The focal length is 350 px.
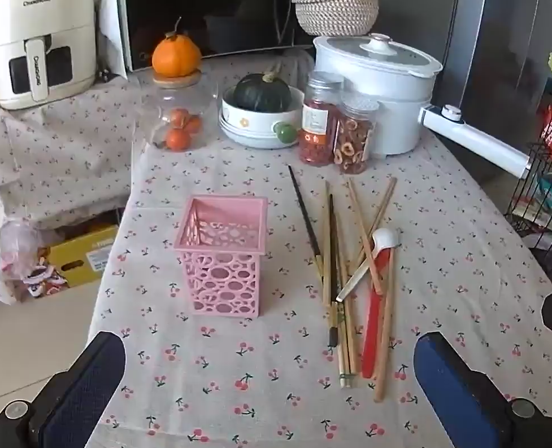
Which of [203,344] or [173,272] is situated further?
[173,272]

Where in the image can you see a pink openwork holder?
(222, 259)

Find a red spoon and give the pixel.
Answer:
(376, 312)

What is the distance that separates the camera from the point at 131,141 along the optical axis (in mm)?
686

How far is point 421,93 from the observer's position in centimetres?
51.1

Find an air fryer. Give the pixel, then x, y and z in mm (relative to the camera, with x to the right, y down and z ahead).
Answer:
(41, 33), at (-423, -352, 452)

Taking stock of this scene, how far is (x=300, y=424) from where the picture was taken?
258 millimetres

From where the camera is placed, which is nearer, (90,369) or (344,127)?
(90,369)

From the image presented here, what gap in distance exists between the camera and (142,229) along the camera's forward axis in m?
0.427

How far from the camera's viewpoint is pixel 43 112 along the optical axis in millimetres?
539

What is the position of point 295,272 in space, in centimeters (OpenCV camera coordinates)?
(2.2, 5.5, 39.4)

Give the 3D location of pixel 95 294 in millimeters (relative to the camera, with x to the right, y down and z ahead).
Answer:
(-412, 158, 706)

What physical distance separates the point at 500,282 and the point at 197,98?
1.796 feet

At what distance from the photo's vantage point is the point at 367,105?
487 millimetres

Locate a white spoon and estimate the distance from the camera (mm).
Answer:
[386,238], 424 mm

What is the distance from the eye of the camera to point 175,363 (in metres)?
0.296

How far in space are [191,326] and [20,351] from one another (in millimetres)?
554

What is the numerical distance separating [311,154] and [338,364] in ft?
1.145

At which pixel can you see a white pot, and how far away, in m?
[379, 93], 0.504 m

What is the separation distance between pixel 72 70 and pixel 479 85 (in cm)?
90.6

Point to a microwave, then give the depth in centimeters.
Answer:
(213, 5), 58.0 centimeters

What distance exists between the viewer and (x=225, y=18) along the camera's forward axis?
616 mm
